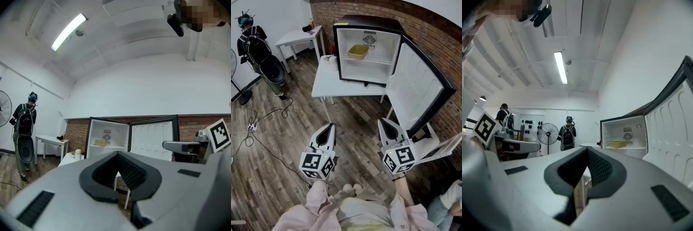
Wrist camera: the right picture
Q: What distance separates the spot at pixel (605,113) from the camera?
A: 210 cm
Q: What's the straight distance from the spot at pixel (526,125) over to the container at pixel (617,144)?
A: 417 cm
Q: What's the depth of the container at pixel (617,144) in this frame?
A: 47 cm
